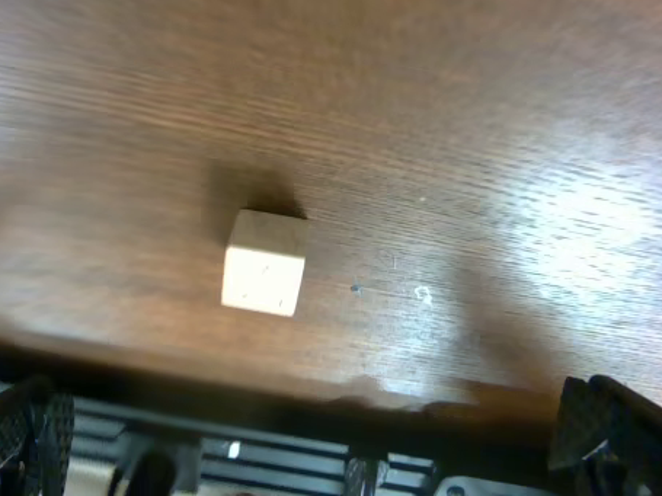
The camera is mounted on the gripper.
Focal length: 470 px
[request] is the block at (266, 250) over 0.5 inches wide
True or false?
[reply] true
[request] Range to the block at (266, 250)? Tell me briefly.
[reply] The block at (266, 250) has a depth from the camera of 7.1 inches.
